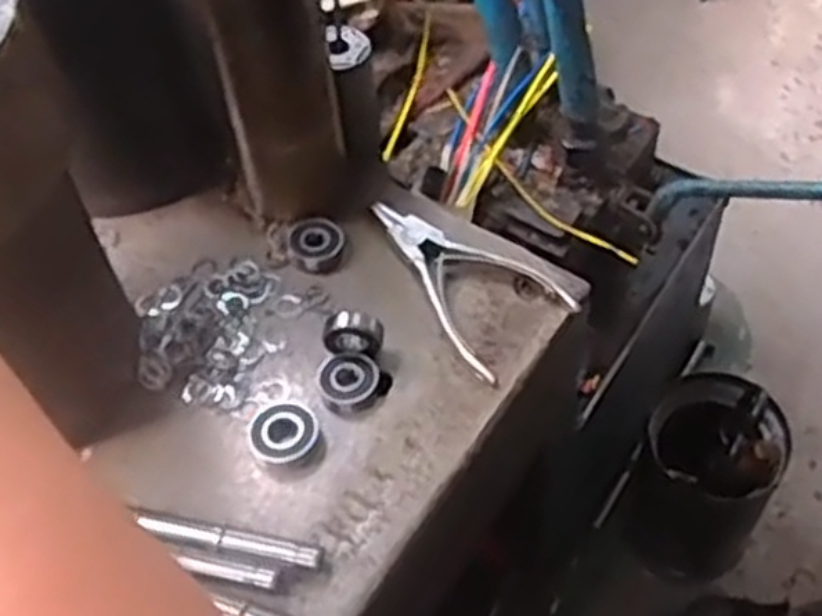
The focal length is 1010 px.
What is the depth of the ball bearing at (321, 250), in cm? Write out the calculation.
Edges: (285, 245), (348, 245)
Real size across the view ≈ 3.6 cm
Apparent size = 348 - 285 = 63 px
Depth = focal length · real size / apparent size = 1010 · 3.6 / 63 = 57.7 cm
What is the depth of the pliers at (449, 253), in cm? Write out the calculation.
Edges: (372, 206), (579, 309)
Real size across the view ≈ 13.0 cm
Apparent size = √((579 - 372)² + (309 - 206)²) = 231 px
Depth = focal length · real size / apparent size = 1010 · 13.0 / 231 = 56.8 cm
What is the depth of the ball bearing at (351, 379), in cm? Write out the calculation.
Edges: (317, 383), (385, 383)
Real size across the view ≈ 3.5 cm
Apparent size = 385 - 317 = 68 px
Depth = focal length · real size / apparent size = 1010 · 3.5 / 68 = 52.0 cm
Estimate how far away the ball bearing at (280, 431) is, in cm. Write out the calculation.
Edges: (248, 435), (322, 435)
Real size across the view ≈ 3.7 cm
Apparent size = 322 - 248 = 74 px
Depth = focal length · real size / apparent size = 1010 · 3.7 / 74 = 50.5 cm
